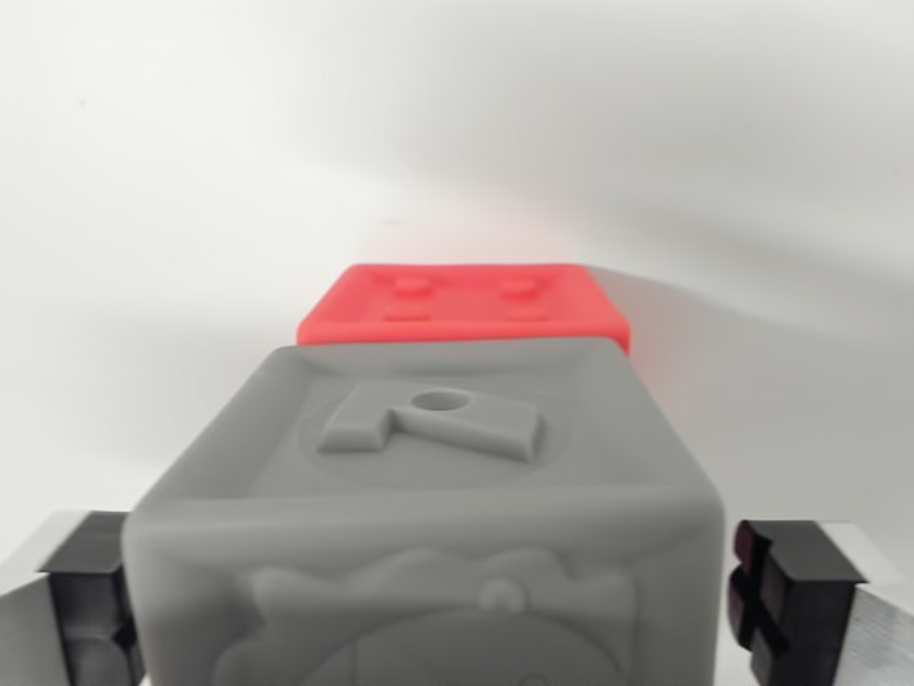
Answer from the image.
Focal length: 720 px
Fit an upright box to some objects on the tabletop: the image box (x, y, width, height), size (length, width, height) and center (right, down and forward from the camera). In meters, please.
red toy block: [297, 264, 333, 88], [0.052, 0.005, 0.051], [0.002, -0.009, 0.138] m

